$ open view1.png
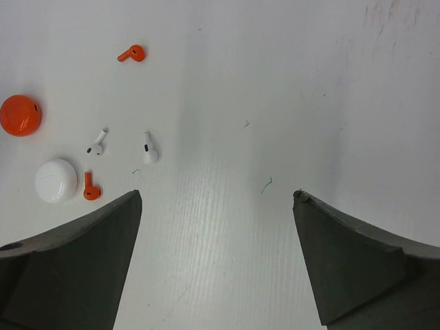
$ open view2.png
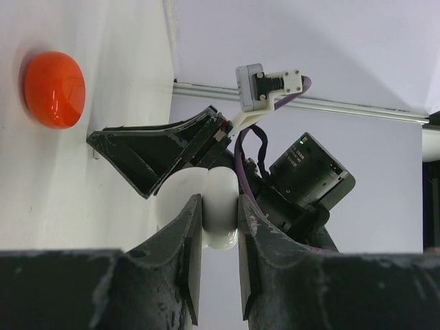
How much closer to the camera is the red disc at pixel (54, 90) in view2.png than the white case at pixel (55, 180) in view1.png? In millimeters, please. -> 127 mm.
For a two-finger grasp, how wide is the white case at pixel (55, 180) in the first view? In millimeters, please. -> 47 mm.
